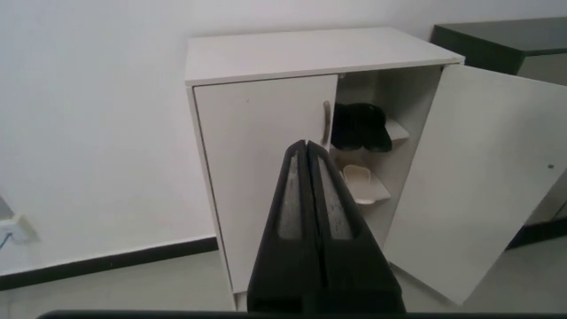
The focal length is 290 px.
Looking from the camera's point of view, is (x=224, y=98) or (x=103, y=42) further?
(x=103, y=42)

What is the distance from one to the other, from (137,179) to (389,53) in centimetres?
66.9

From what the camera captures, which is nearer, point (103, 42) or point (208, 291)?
point (103, 42)

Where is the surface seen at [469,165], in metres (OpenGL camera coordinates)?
(0.362, -0.005, -0.561)

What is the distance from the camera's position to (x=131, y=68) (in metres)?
0.61

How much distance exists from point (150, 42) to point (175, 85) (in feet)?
0.33

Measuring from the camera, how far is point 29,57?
56.1cm

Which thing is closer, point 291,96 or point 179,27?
point 291,96

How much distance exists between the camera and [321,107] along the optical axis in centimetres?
48.4

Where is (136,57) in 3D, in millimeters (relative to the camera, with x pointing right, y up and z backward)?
(-302, 219, -605)

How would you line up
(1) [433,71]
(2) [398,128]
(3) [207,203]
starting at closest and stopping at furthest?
(1) [433,71] < (2) [398,128] < (3) [207,203]

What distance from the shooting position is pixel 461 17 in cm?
73.4

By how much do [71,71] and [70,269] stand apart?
24.83 inches

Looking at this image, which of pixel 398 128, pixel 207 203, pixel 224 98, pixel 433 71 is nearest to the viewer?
pixel 224 98

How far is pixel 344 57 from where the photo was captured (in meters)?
0.49

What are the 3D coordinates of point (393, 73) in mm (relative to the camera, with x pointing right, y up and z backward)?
(262, 211, -686)

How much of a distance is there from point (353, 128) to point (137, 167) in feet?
1.80

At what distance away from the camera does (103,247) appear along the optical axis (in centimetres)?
87.8

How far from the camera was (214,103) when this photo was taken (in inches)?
16.82

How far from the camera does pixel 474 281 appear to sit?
2.166 feet

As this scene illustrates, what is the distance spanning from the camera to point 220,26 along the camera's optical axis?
2.001 ft

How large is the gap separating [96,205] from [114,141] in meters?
0.21

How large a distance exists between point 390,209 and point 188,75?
618 millimetres
